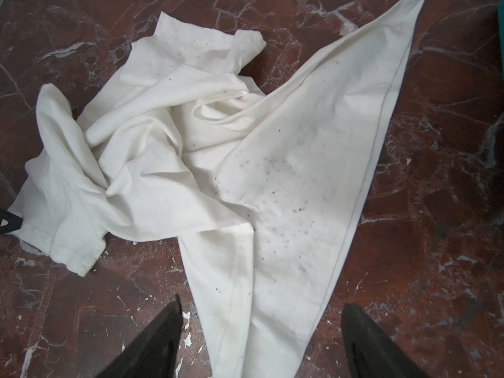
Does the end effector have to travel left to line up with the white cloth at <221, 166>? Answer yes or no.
Yes.
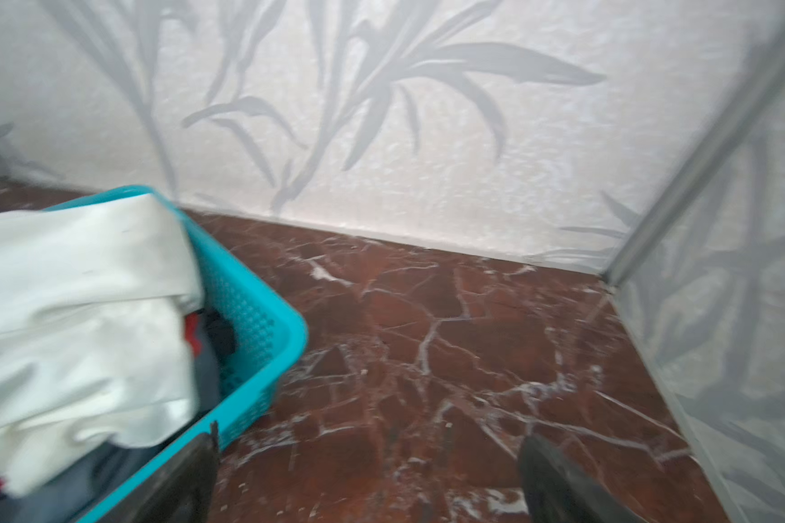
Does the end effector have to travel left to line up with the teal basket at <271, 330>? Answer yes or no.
Yes.
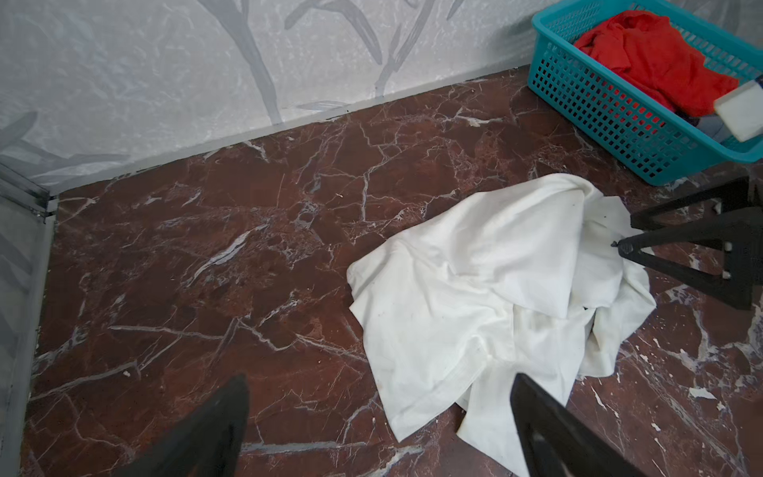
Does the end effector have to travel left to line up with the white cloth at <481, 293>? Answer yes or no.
No.
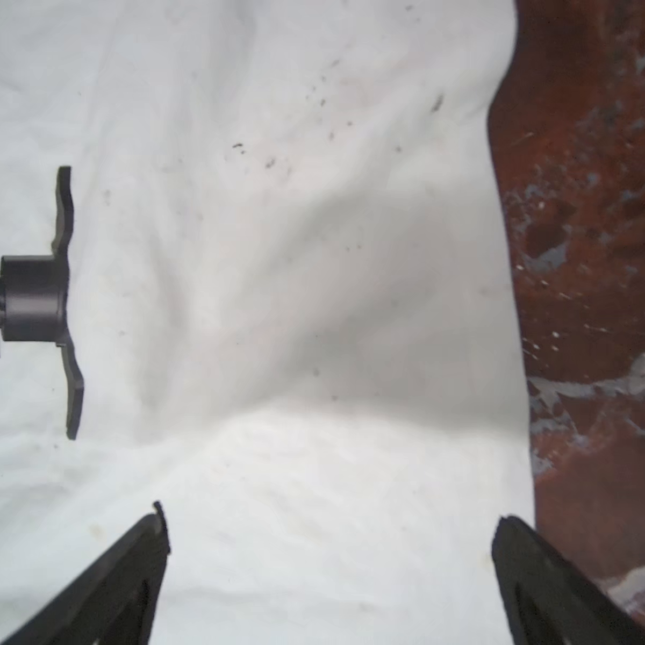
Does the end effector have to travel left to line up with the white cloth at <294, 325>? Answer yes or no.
Yes.
